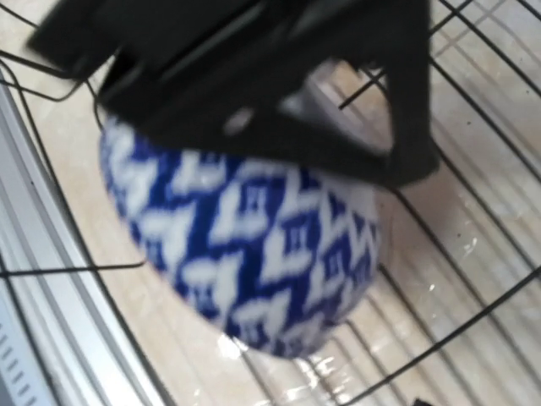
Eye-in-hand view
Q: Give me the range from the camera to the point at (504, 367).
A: Around 18.1 centimetres.
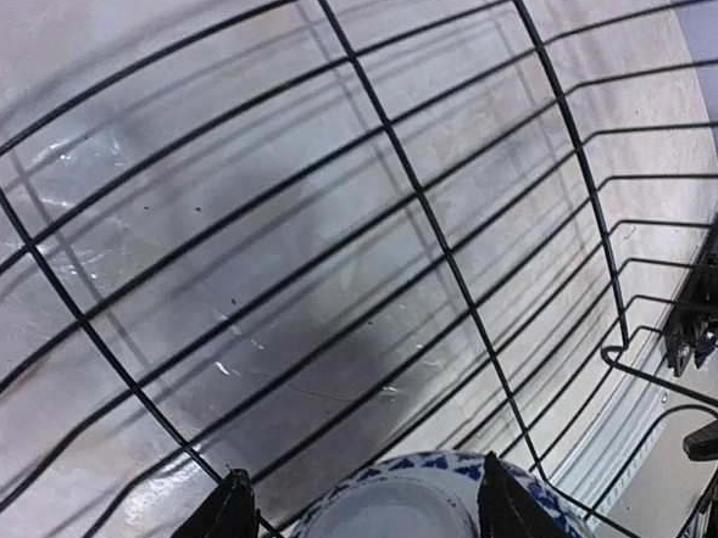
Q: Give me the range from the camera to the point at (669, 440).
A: Around 34.7 centimetres.
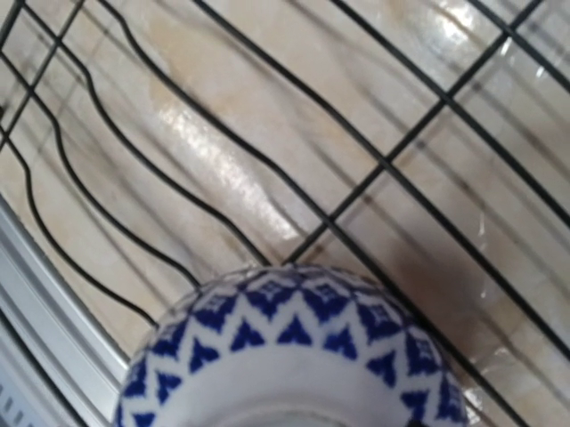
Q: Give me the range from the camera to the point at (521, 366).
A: Around 14.6 centimetres.
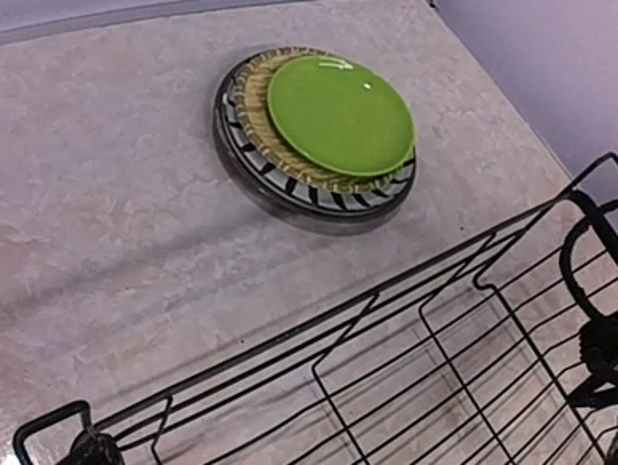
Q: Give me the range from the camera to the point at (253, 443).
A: Around 39.3 centimetres.
